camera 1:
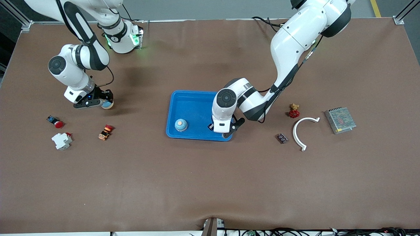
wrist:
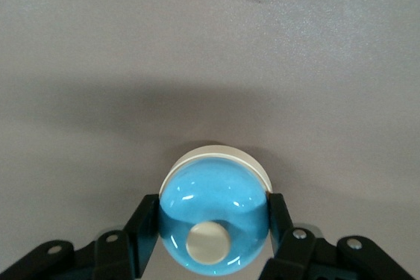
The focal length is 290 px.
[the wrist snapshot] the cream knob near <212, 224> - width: 0.019m
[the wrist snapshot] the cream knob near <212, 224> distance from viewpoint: 0.124m
